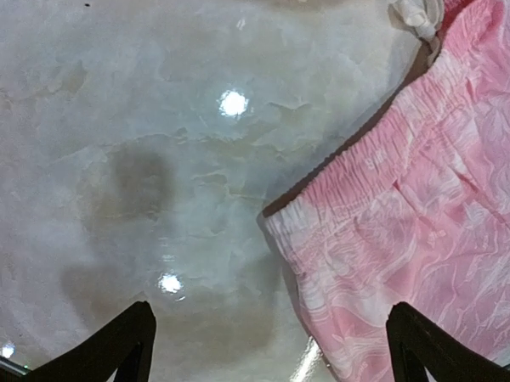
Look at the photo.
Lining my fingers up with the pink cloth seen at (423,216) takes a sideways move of eleven centimetres right.
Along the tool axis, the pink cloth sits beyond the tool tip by ten centimetres.
